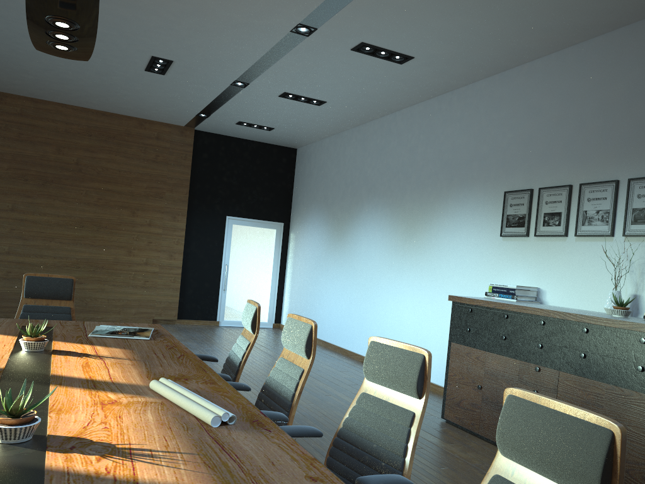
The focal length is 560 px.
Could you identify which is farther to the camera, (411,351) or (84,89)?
(84,89)

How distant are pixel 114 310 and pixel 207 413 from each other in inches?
339

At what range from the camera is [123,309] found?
10.1 meters

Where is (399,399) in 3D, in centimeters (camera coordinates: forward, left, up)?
(237, -33, -56)

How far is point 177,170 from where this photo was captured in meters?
10.4

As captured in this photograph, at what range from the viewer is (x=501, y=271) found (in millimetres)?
5921

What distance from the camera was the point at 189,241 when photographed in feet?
34.8

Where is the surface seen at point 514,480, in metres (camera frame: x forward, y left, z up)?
(1.59, -0.55, -0.60)

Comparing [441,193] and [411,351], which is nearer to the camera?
[411,351]

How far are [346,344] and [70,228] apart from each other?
16.9 feet

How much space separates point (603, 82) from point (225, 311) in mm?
7894

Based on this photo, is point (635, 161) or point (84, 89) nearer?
point (635, 161)

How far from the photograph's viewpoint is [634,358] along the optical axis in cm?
372

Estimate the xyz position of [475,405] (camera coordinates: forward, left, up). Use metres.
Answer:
(5.05, -1.39, -1.25)

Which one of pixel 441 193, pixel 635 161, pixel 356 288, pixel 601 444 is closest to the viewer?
pixel 601 444

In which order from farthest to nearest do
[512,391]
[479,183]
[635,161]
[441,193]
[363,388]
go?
[441,193] → [479,183] → [635,161] → [363,388] → [512,391]

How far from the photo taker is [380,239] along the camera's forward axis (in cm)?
822

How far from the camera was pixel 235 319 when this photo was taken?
36.5 ft

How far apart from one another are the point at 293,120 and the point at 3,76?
14.2 feet

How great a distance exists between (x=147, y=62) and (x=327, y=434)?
5.08m

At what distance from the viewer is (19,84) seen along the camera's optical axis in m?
8.54

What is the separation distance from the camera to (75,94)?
886 cm

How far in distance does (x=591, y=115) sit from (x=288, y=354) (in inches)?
147
